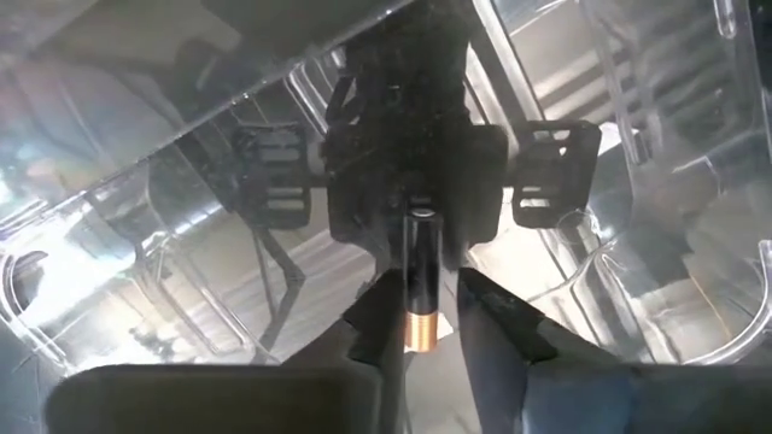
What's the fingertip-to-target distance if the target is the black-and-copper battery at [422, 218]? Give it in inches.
0.9 in.

